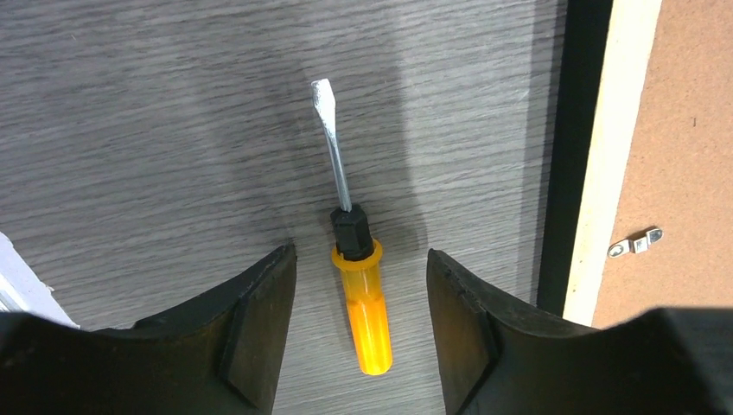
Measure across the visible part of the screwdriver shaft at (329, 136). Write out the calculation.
Actual size ≈ 4.5 cm
Edges: (320, 79), (340, 207)
Size in the image = √((340 − 320)² + (207 − 79)²) = 130 px
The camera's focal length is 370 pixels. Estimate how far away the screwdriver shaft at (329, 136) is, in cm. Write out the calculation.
Depth = focal length × actual size / size in the image = 370 × 4.5 / 130 = 12.8 cm
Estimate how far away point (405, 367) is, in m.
0.197
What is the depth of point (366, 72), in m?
0.120
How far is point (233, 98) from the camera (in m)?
0.119
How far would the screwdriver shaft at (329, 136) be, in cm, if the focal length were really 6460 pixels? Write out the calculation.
Depth = focal length × actual size / size in the image = 6460 × 4.5 / 130 = 223.6 cm
